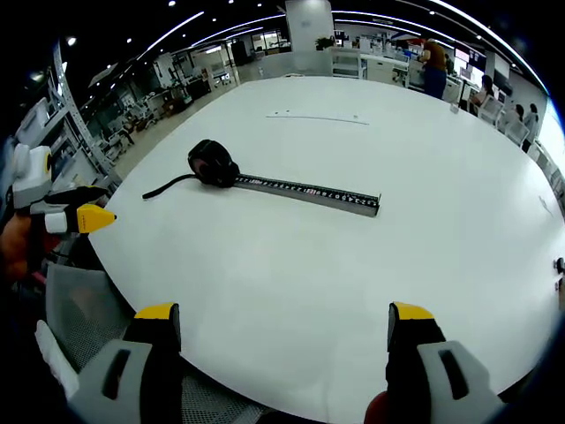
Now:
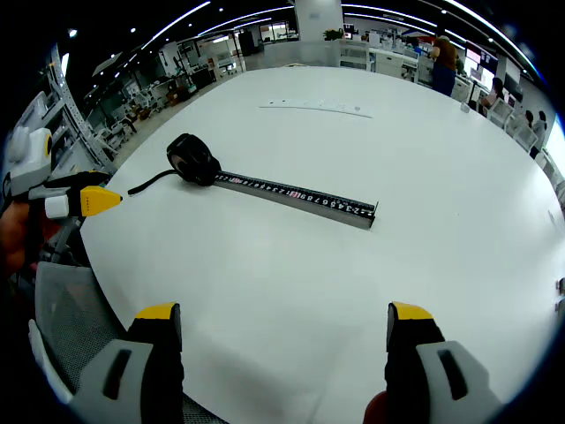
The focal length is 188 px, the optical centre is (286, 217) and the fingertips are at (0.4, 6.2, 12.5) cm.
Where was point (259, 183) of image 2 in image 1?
[277, 183]
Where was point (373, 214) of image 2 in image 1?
[378, 204]
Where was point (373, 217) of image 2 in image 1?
[378, 207]
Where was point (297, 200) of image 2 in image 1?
[313, 196]
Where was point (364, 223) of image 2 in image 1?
[370, 212]
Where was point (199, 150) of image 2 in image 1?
[221, 154]
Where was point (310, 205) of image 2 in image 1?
[324, 200]
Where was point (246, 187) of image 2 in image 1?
[266, 187]
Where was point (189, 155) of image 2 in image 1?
[212, 158]
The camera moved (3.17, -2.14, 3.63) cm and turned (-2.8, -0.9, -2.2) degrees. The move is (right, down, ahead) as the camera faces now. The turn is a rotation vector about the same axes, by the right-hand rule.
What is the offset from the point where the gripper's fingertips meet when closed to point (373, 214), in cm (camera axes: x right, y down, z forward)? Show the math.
Same point in image 1: (378, 204)
Lens distortion: small
Corrected for the turn = (378, 204) rotated by (2.8, 0.9, 2.2) degrees = (383, 198)
Shift in y = 198 - 214 = -16 px
Pixels from centre = 198 - 217 = -19 px
Depth = (focal length · move down - pixels from centre · move ahead) / shift = (188 · (-2.14) - (-19) · 3.63) / (-16) = (-402.32 - (-68.97)) / (-16) = -333.35 / (-16) = 20.8 cm
Right of the camera ≈ 10.5 cm
Down from the camera ≈ -0.4 cm
Offset = (right, down, depth) - fingertips = (10.5, -0.4, 20.8) - (0.4, 6.2, 12.5) = (10.1, -6.6, 8.3) cm
Is that point where the fingertips would close? no
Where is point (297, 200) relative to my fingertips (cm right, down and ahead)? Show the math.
Same point in image 1: (313, 196)
Lens distortion: small
Corrected for the turn = (313, 196) rotated by (2.8, 0.9, 2.2) degrees = (317, 188)
Shift in x = 317 - 297 = 20 px
Pixels from centre = 317 - 286 = 31 px
Depth = (focal length · move right - pixels from centre · move ahead) / shift = (188 · 3.17 - 31 · 3.63) / 20 = (595.96 - 112.53) / 20 = 483.43 / 20 = 24.2 cm
Right of the camera ≈ 1.5 cm
Down from the camera ≈ -2.3 cm
Offset = (right, down, depth) - fingertips = (1.5, -2.3, 24.2) - (0.4, 6.2, 12.5) = (1.1, -8.5, 11.7) cm
Is that point where the fingertips would close? no
